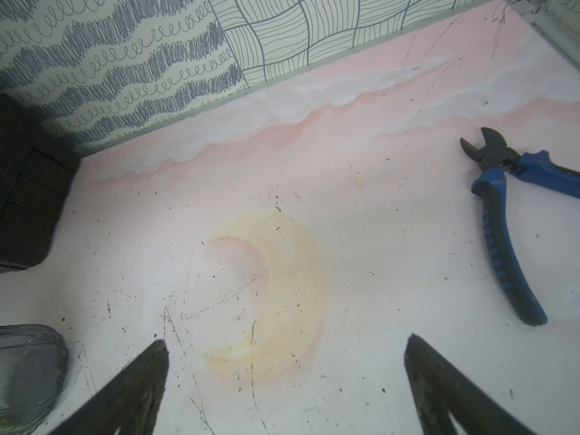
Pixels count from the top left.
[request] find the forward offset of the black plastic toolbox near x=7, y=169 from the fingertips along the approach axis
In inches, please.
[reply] Approx. 9.3 in.
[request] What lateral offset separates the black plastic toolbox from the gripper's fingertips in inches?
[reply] Left 14.1 in.
